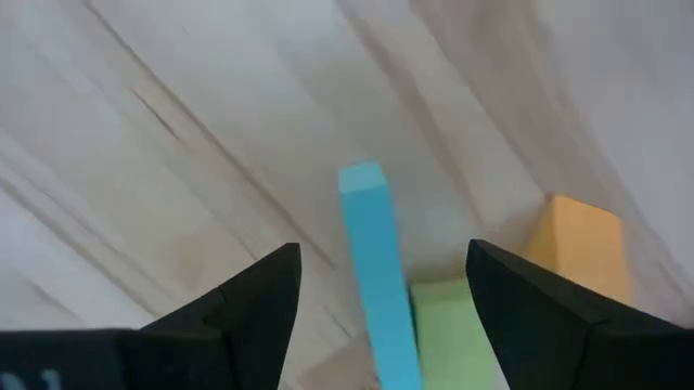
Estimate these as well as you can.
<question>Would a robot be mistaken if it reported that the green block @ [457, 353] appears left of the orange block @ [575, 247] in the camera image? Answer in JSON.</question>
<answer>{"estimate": "no"}</answer>
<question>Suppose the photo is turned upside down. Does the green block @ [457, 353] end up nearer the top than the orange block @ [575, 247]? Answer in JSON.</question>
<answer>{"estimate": "yes"}</answer>
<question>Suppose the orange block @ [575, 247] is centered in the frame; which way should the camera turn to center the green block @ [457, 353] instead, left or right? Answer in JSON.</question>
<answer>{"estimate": "left"}</answer>
